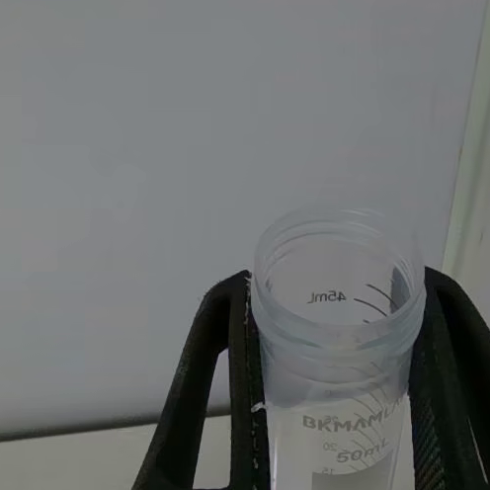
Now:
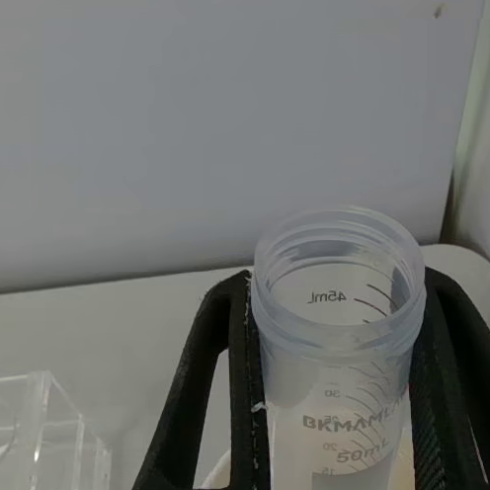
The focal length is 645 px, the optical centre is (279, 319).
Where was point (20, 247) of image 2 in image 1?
[69, 398]
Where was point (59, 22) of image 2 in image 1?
[116, 254]
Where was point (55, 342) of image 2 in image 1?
[99, 480]
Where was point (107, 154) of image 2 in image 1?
[146, 334]
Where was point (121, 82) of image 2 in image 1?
[160, 288]
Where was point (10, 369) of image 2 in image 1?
out of view
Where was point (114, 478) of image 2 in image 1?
out of view
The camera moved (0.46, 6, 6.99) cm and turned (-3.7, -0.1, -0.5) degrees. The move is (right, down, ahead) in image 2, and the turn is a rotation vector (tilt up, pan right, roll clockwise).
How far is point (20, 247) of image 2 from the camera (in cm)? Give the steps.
Match in image 1: (69, 398)
Lens distortion: small
Without the rotation = (69, 398) rotated by (3.7, 0.1, 0.5) degrees = (71, 354)
Disparity in y = 354 - 247 = 107 px
Pixels from centre = 354 - 319 = 35 px
Depth = (focal length × move down - pixels from centre × move ahead) / disparity = (645 × 6 - 35 × 6.99) / 107 = (3870 - 244.65) / 107 = 3625.35 / 107 = 33.9 cm
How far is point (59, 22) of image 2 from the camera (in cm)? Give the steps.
Match in image 1: (116, 254)
Lens distortion: small
Without the rotation = (116, 254) rotated by (3.7, 0.1, 0.5) degrees = (117, 210)
Disparity in y = 210 - 22 = 188 px
Pixels from centre = 210 - 319 = -109 px
Depth = (focal length × move down - pixels from centre × move ahead) / disparity = (645 × 6 - (-109) × 6.99) / 188 = (3870 - (-761.91)) / 188 = 4631.91 / 188 = 24.6 cm
